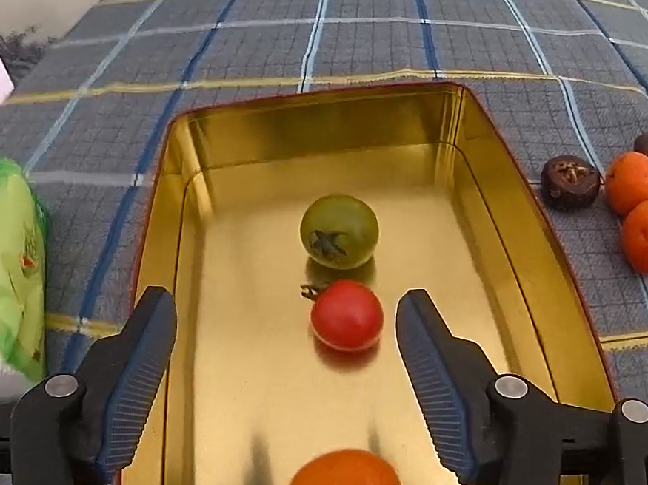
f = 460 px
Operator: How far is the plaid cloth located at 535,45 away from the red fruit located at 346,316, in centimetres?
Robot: 33.1 cm
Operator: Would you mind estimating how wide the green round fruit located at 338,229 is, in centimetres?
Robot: 3.8 cm
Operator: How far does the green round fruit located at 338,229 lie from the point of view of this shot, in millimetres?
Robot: 209 mm
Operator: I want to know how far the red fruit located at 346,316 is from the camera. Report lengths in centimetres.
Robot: 18.3 cm
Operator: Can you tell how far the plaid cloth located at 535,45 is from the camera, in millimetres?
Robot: 365 mm
